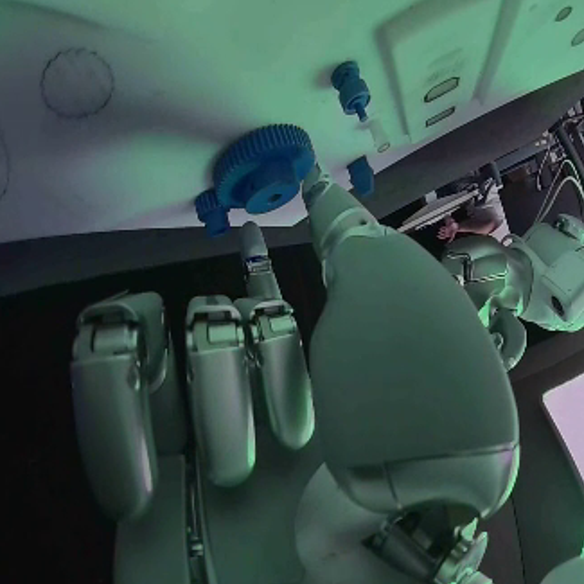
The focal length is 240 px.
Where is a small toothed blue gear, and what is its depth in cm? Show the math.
Position in the image: (266, 166)
Endpoints: (217, 193), (311, 146)
Span in pixels = sqrt((311 - 217)^2 + (193 - 146)^2) = 105 px
True span: about 5.6 cm
Distance = focal length * true span / span in pixels = 240 * 5.6 / 105 = 12.8 cm
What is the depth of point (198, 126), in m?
0.088
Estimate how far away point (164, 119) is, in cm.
7.4
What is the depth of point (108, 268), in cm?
16.8
